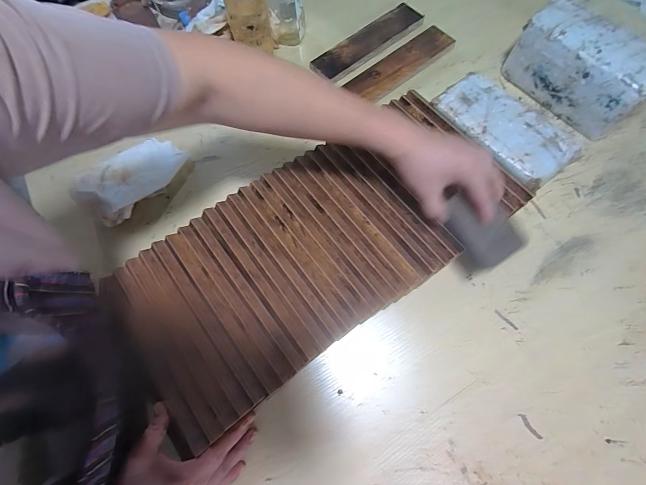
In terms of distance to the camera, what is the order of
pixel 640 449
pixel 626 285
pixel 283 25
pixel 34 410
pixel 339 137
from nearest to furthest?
pixel 34 410
pixel 339 137
pixel 640 449
pixel 626 285
pixel 283 25

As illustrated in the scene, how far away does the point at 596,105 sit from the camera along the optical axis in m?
0.468

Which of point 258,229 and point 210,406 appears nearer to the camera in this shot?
point 210,406

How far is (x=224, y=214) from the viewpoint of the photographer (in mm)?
427

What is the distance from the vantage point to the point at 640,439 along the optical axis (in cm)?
37.0

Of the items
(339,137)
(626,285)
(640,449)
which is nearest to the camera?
(339,137)

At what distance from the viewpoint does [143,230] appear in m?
0.485

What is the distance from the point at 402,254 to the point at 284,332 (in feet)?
0.594

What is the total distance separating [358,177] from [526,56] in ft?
1.210

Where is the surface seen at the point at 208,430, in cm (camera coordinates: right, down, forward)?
(-12.7, 20.8, 33.5)

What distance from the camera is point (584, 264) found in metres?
0.445

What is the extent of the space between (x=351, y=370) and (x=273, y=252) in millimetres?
188

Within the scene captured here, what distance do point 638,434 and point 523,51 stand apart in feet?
1.881

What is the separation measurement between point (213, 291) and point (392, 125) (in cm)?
29.4

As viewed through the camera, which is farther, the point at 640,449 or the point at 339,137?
the point at 640,449

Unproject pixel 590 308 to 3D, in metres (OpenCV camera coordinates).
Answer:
(0.373, 0.093, 0.423)

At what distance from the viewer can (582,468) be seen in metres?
0.360

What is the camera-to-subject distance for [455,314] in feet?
1.400

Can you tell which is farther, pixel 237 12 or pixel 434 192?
pixel 237 12

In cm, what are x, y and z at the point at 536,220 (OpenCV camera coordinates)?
(32.9, -3.3, 46.6)

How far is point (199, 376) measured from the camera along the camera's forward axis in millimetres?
361

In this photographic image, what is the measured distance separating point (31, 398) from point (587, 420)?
57.5cm

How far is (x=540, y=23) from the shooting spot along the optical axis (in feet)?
1.545
